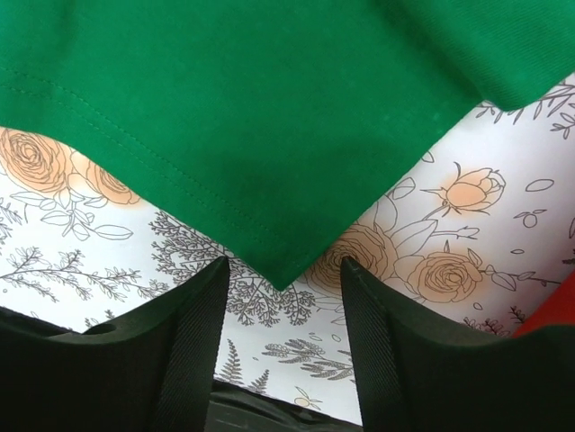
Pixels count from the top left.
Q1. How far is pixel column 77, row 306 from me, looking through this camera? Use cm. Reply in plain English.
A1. Pixel column 77, row 306 lies at roughly 20.1 cm from the camera.

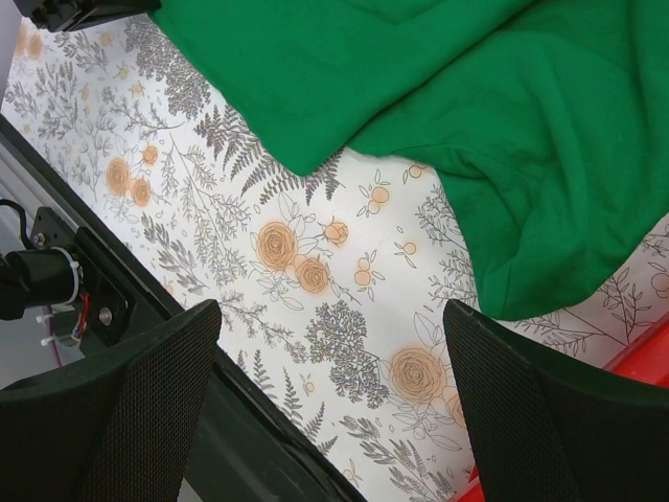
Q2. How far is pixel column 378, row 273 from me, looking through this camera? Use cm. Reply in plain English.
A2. Pixel column 378, row 273 lies at roughly 29.4 cm from the camera.

